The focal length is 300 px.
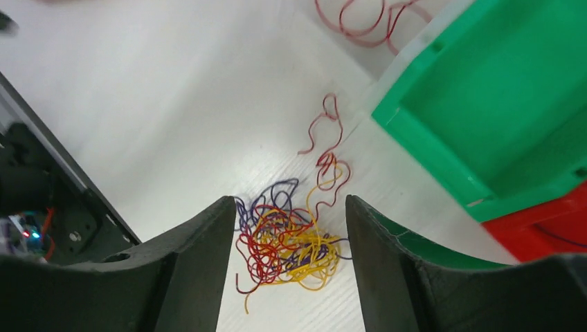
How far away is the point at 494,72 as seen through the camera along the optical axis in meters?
0.250

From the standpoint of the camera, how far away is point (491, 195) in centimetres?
21.5

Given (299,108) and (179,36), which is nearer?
(299,108)

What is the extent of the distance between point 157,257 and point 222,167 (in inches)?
10.03

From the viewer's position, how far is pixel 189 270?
0.084 meters

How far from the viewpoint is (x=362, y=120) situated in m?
0.283

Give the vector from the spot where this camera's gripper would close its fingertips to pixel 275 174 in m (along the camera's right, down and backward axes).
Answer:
(-0.016, -0.009, -0.157)

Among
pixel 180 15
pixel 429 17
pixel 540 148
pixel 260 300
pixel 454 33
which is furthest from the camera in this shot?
pixel 180 15

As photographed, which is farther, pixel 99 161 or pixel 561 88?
pixel 99 161

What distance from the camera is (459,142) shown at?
25.7cm

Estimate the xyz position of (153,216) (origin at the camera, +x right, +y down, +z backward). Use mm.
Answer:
(-163, 58, -349)

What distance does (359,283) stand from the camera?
0.395 ft

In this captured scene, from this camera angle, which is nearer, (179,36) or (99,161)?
(179,36)

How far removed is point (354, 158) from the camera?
285 millimetres

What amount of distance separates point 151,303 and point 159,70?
1.111 ft

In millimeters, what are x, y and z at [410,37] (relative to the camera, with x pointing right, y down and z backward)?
(106, -116, -267)

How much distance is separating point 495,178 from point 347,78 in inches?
6.08

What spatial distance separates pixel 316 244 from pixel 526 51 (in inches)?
9.37

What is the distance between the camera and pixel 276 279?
0.298 metres

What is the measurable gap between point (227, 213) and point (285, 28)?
23.8cm

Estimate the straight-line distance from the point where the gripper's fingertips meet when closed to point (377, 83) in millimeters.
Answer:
135

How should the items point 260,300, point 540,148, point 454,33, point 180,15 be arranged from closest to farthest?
1. point 454,33
2. point 540,148
3. point 260,300
4. point 180,15

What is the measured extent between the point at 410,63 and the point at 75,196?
0.402 meters

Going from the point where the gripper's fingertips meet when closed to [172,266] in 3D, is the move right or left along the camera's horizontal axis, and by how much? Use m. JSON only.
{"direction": "left", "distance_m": 0.028}

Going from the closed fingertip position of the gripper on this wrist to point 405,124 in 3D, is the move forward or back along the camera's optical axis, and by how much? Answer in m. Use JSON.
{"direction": "forward", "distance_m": 0.087}

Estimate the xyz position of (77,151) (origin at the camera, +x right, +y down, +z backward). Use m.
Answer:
(-0.276, -0.020, -0.381)

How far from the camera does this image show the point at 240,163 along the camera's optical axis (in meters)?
0.317
